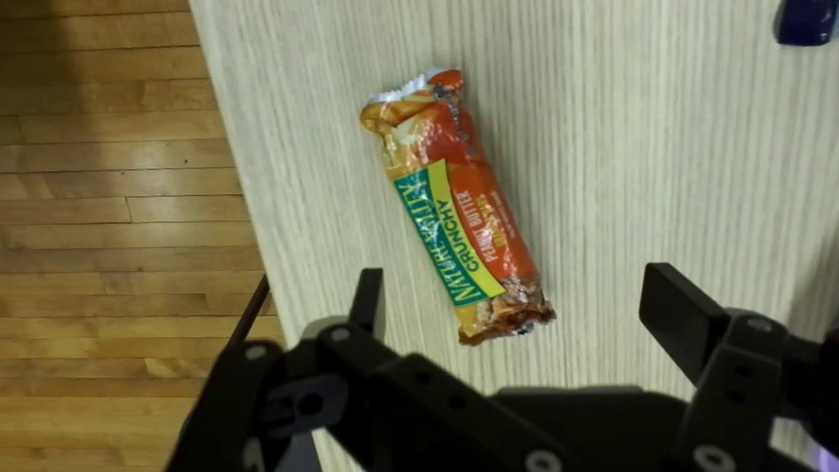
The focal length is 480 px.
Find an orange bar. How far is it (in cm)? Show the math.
Location: (463, 223)
Edge pixels: (405, 84), (503, 336)
Apparent size = √((503 − 405)² + (336 − 84)²) = 270 px
True size ≈ 12.2 cm
Distance = focal length × true size ÷ apparent size = 480 × 12.2 ÷ 270 = 21.7 cm
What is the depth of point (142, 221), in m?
1.161
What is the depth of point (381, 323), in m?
0.143
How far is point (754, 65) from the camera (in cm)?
19.9
